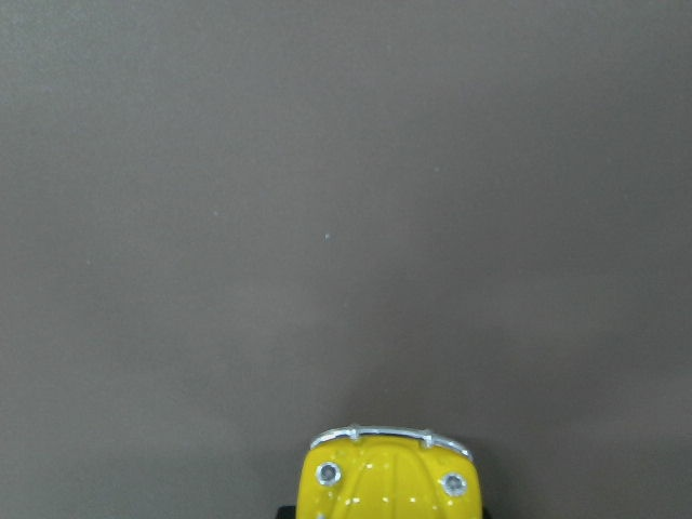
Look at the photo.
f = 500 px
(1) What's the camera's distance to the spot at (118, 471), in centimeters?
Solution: It's about 17 centimeters away.
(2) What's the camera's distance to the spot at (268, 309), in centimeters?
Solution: It's about 16 centimeters away.
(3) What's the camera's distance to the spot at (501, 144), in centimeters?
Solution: It's about 15 centimeters away.
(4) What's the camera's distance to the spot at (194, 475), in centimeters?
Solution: It's about 17 centimeters away.
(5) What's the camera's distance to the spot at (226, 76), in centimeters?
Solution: It's about 15 centimeters away.
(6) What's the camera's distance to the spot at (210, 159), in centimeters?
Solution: It's about 16 centimeters away.
